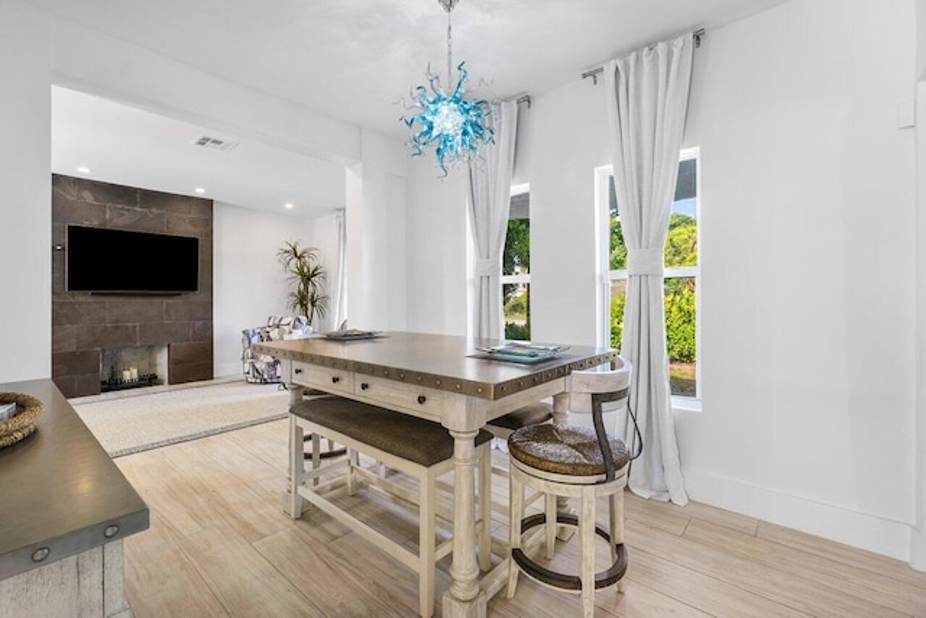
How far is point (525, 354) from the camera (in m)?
1.632
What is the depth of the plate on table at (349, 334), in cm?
242.4
